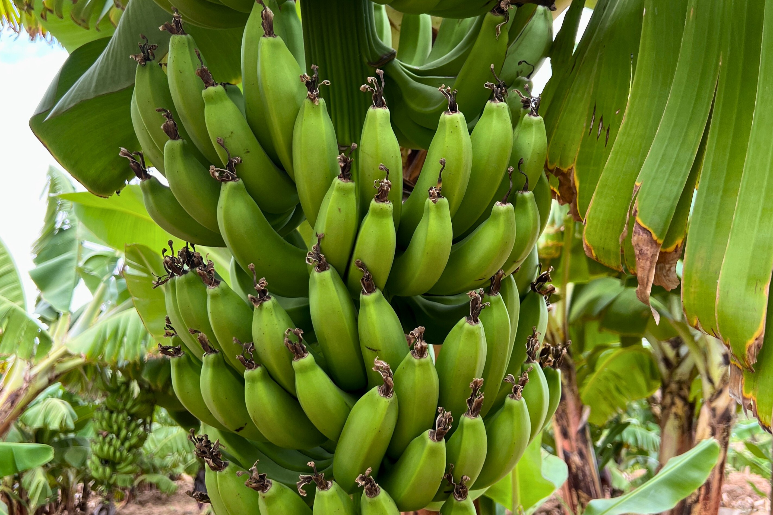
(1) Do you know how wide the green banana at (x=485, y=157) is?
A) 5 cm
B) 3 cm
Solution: B) 3 cm
